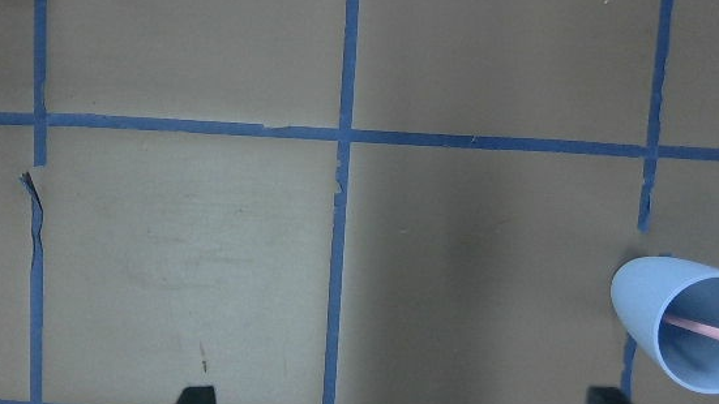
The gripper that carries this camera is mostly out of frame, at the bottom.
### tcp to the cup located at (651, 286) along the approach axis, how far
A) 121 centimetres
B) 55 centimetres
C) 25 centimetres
C

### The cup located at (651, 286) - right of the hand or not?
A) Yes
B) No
A

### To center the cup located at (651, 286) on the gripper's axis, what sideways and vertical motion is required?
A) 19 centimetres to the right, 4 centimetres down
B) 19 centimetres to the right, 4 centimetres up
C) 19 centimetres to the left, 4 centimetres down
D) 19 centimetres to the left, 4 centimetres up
A

